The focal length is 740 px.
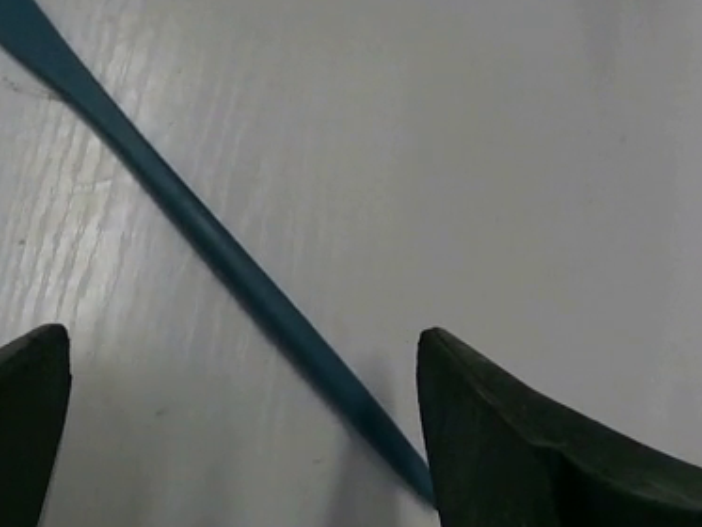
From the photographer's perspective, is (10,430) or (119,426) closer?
(10,430)

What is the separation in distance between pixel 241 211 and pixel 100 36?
0.173 feet

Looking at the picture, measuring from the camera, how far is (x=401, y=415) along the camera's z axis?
6.95 inches

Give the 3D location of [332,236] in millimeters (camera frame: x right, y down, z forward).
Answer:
(-5, -7, 178)

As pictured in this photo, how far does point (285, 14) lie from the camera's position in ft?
0.604

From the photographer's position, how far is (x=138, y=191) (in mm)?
163

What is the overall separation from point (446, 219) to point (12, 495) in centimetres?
12.0

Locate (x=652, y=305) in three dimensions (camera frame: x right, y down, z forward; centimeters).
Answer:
(8.0, 1.1, 20.8)

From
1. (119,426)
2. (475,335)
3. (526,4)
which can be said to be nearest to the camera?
(119,426)

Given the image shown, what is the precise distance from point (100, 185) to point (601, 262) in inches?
5.15

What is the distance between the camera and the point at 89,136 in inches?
6.35

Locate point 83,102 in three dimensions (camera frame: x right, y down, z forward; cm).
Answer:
(-6.1, -3.7, 16.1)

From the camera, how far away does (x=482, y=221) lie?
0.635 ft

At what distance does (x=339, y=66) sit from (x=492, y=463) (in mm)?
116

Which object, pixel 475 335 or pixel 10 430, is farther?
pixel 475 335

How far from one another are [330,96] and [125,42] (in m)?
0.052

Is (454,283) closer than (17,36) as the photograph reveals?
No

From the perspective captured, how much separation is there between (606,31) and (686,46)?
2.8 cm

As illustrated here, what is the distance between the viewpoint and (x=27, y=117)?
0.157 m

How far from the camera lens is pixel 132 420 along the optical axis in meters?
0.155

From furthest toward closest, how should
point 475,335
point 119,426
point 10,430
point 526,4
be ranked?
point 526,4
point 475,335
point 119,426
point 10,430

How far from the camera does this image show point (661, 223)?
21.4cm

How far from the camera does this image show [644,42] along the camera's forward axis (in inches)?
8.82
